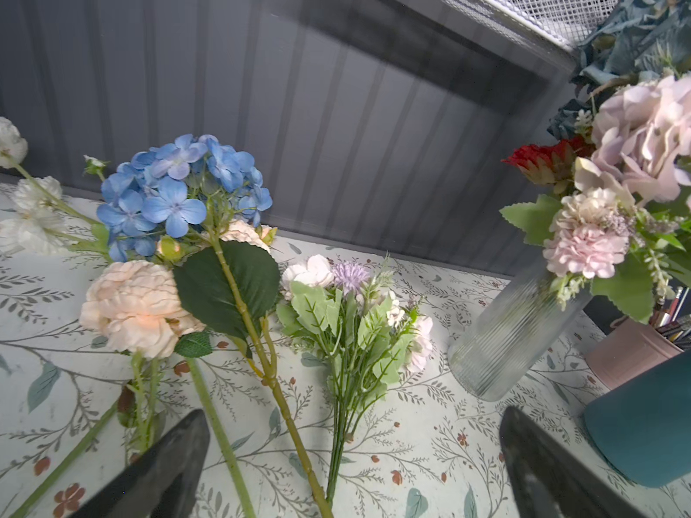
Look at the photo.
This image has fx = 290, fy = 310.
For the fingers to point right at the lilac bloom at (176, 155), the wrist-cam view says move up.
To line the gripper up with the bouquet at (655, 209), it should move 0.183 meters to the right and 0.032 meters up.
The yellow-green flower stem at (269, 364) lies roughly 0.196 meters from the fingertips.
